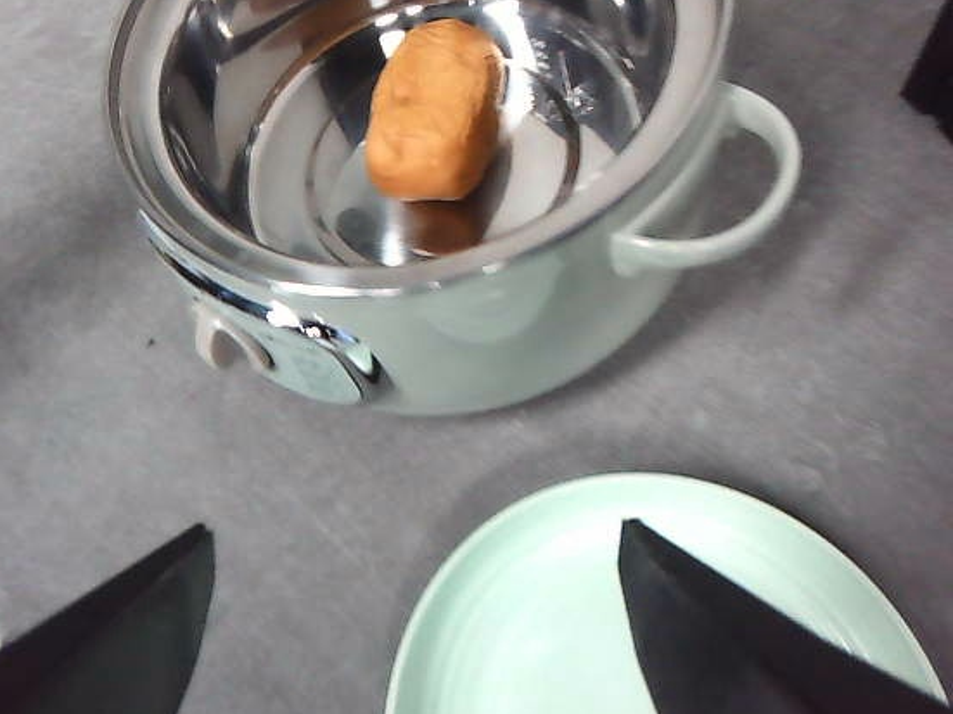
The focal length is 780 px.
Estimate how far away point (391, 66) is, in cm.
33.3
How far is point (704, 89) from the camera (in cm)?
25.4
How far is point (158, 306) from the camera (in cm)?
43.2
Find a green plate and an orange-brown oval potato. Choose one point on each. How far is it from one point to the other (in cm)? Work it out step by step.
Green plate: at (516, 678), depth ~ 31.9 cm
Orange-brown oval potato: at (436, 95), depth ~ 32.2 cm
Offset across the image ~ 24.0 cm
Depth offset = 32.2 - 31.9 = 0.3 cm
Total distance = sqrt(offset across the image**2 + depth offset**2) = sqrt(24.0**2 + 0.3**2) = 24.0 cm
